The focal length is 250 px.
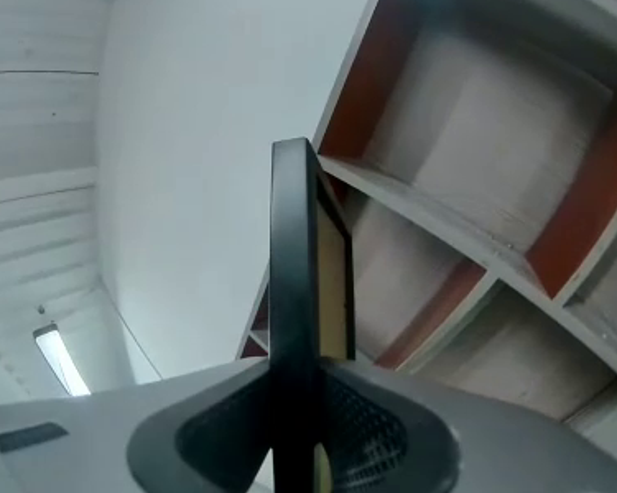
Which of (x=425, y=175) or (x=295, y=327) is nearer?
(x=295, y=327)

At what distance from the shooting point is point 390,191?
0.235 m

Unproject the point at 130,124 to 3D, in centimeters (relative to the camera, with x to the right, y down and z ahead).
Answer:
(-71.1, -48.7, 80.2)

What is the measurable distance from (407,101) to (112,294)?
2149 mm

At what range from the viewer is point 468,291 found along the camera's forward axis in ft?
0.697

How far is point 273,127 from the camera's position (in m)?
0.443

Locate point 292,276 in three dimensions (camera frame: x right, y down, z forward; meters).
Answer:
(-0.007, 0.012, 0.098)

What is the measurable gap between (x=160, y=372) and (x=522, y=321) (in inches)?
70.49

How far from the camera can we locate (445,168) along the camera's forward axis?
0.979 ft

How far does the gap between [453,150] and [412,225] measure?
12.0 centimetres

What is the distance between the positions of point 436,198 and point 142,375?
243.9cm

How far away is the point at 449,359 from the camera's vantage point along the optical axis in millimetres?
363

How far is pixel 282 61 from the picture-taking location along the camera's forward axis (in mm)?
393

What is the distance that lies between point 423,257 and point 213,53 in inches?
25.07

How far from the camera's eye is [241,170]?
521mm

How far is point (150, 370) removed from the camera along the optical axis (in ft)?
4.933

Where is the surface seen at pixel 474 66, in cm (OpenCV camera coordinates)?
(21.2, -22.7, 23.8)

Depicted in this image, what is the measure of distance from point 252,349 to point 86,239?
1.841 metres

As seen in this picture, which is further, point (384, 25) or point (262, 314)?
point (262, 314)

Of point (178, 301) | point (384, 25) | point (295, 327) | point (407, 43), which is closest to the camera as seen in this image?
point (295, 327)

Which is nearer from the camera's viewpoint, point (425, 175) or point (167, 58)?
point (425, 175)

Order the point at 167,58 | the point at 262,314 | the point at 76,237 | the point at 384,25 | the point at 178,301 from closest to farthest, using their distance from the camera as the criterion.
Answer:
1. the point at 384,25
2. the point at 262,314
3. the point at 167,58
4. the point at 178,301
5. the point at 76,237

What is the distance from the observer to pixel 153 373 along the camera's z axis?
1.488m
